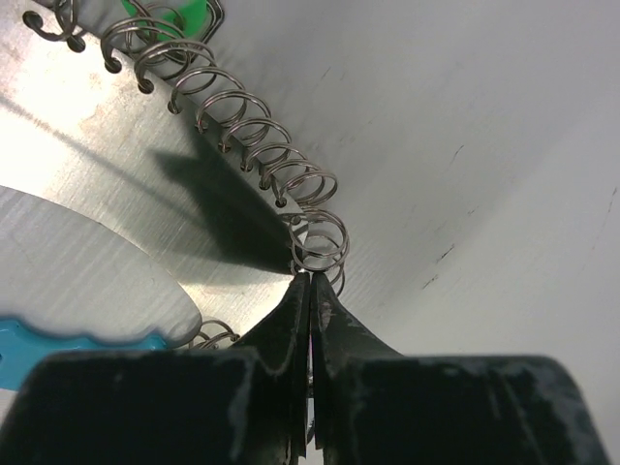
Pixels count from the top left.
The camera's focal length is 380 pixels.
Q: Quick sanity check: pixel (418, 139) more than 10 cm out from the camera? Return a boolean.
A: True
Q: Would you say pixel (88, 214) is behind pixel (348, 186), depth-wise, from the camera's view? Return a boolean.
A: False
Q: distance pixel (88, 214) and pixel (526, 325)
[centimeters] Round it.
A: 24 cm
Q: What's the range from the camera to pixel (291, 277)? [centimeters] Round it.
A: 16 cm
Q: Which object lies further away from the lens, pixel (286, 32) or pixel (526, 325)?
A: Pixel (526, 325)
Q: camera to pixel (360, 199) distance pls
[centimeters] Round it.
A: 15 cm
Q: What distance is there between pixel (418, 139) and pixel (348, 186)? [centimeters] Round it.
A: 3 cm
